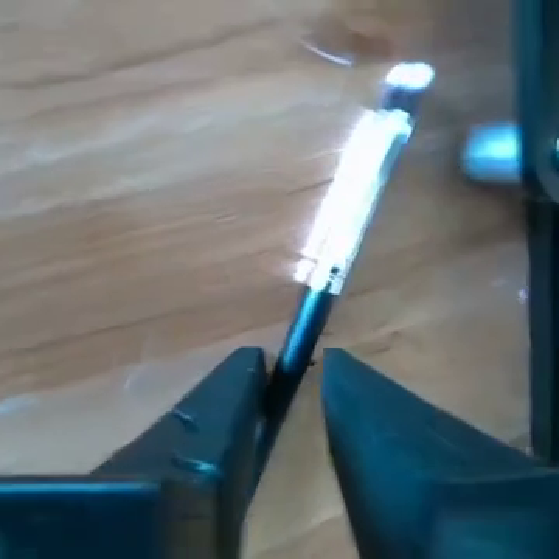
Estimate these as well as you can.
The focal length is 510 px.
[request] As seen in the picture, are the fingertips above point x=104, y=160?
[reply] No.
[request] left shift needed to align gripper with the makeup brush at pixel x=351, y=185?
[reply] No.
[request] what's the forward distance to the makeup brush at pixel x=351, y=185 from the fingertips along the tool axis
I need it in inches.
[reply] 0.5 inches.
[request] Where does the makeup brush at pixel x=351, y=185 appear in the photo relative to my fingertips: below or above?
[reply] Above.
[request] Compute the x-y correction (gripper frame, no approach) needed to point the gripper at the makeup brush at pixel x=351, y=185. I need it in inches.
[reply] Right: 0.5 inches and up: 1.5 inches.
